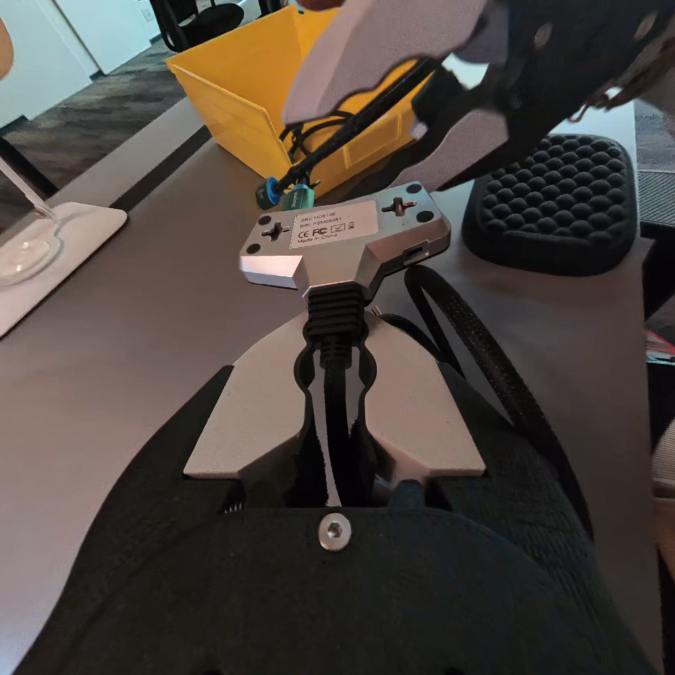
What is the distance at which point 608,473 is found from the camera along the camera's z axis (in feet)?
0.51

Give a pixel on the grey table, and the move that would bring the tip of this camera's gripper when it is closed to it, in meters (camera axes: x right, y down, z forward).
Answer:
[139, 328], offset (-0.191, 0.001, 0.130)

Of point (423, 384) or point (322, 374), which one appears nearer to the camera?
point (423, 384)

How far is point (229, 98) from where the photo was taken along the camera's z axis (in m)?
0.28

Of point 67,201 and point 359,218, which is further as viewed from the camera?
point 67,201

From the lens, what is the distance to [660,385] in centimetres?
23.8

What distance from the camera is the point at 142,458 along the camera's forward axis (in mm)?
66

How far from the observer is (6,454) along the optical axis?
226 mm

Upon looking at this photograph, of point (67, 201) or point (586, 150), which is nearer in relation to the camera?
point (586, 150)

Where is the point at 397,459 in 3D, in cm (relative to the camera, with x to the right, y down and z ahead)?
(1.4, 2.8, 6.6)

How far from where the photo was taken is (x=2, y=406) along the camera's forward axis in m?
0.25

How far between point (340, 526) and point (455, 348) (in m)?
0.18

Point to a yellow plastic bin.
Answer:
[233,91]

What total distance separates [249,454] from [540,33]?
0.18 meters

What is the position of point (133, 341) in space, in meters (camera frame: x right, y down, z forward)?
(-0.191, 0.004, 0.266)

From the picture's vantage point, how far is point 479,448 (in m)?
0.07

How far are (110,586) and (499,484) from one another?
7.4cm

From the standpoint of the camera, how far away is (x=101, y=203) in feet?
1.37

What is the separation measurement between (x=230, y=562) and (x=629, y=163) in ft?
1.28
